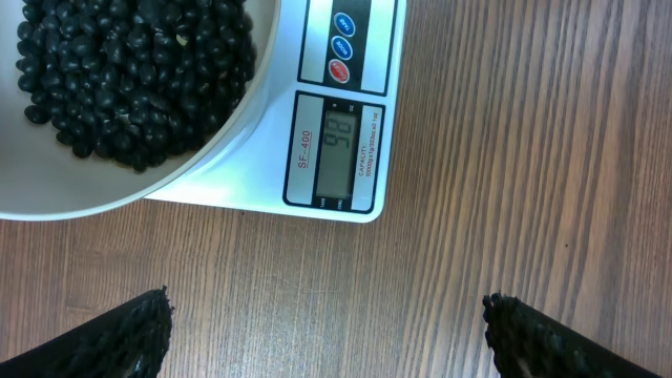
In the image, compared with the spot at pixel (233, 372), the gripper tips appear higher.
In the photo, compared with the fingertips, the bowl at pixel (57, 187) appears higher.
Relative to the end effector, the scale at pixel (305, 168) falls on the left.
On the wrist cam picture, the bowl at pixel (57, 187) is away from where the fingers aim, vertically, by 0.8 cm up.
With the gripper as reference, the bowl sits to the left.
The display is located 11.7 cm from the end effector's fingertips.
